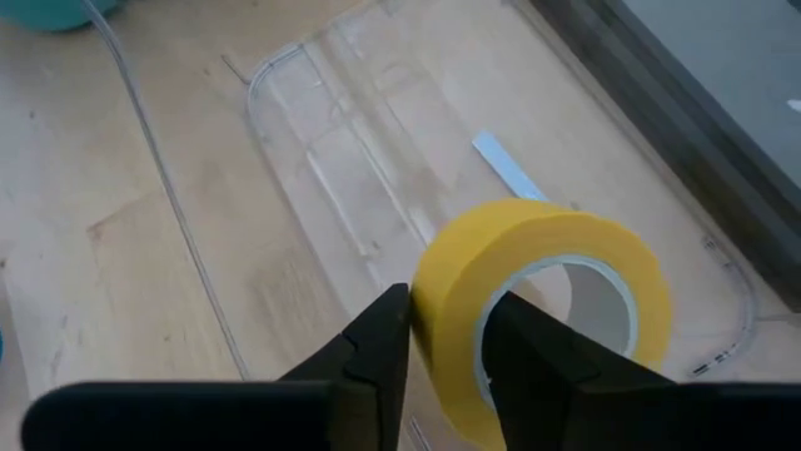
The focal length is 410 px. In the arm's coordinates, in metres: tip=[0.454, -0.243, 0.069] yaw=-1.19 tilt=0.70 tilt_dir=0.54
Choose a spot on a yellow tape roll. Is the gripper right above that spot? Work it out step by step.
Yellow tape roll: at (513, 232)
Spot straight below the gripper: (442, 298)
Error right in the picture ≈ 0.017 m
Error up in the picture ≈ 0.009 m
Picture right, in the arm's axes = (cos(yaw), sin(yaw)) = (cos(-1.19), sin(-1.19)) = (0.372, -0.928)
Picture up, in the arm's axes = (-sin(yaw), cos(yaw)) = (0.928, 0.372)
Move = error right × picture right + error up × picture up = 0.017 × (0.372, -0.928) + 0.009 × (0.928, 0.372) = (0.015, -0.012) m
Goal = tip + move = (0.454, -0.243) + (0.015, -0.012) = (0.469, -0.255) m
Length of the move = √(0.015² + (-0.012)²) = 0.019 m
Lined up (within 0.02 m)? 0.019 < 0.02, so yes
